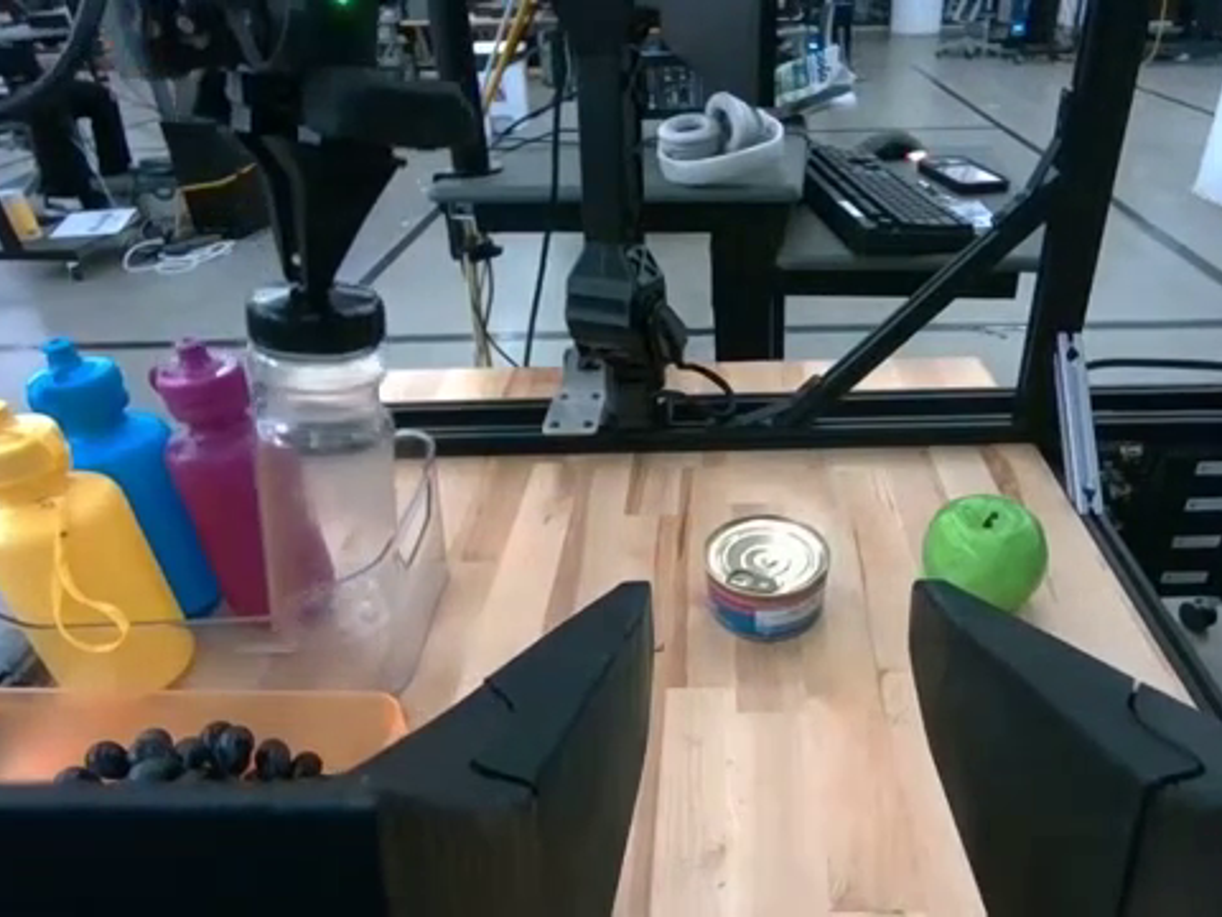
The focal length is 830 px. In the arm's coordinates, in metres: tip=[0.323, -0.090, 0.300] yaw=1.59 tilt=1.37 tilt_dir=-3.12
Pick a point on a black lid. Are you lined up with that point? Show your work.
Black lid: at (294, 327)
Where the gripper would land, going straight down: below the image
Offset right in the image ≈ -0.230 m
Offset up in the image ≈ 0.313 m
Image right, in the arm's axes = (cos(yaw), sin(yaw)) = (cos(1.59), sin(1.59)) = (-0.019, 1.000)
Image up, in the arm's axes = (-sin(yaw), cos(yaw)) = (-1.000, -0.019)
Move = offset right × image right + offset up × image up = -0.230 × (-0.019, 1.000) + 0.313 × (-1.000, -0.019) = (-0.309, -0.236) m
Goal = tip + move = (0.323, -0.090) + (-0.309, -0.236) = (0.014, -0.326) m
Distance to move = √((-0.309)² + (-0.236)²) = 0.389 m
Lined up (within 0.02 m)? 0.389 ≥ 0.02, so no
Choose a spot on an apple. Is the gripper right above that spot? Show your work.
Apple: at (986, 551)
Where the gripper would land, going straight down: below the image
Offset right in the image ≈ 0.155 m
Offset up in the image ≈ 0.334 m
Image right, in the arm's axes = (cos(yaw), sin(yaw)) = (cos(1.59), sin(1.59)) = (-0.019, 1.000)
Image up, in the arm's axes = (-sin(yaw), cos(yaw)) = (-1.000, -0.019)
Move = offset right × image right + offset up × image up = 0.155 × (-0.019, 1.000) + 0.334 × (-1.000, -0.019) = (-0.337, 0.149) m
Goal = tip + move = (0.323, -0.090) + (-0.337, 0.149) = (-0.014, 0.059) m
Distance to move = √((-0.337)² + 0.149²) = 0.368 m
Lined up (within 0.02 m)? 0.368 ≥ 0.02, so no
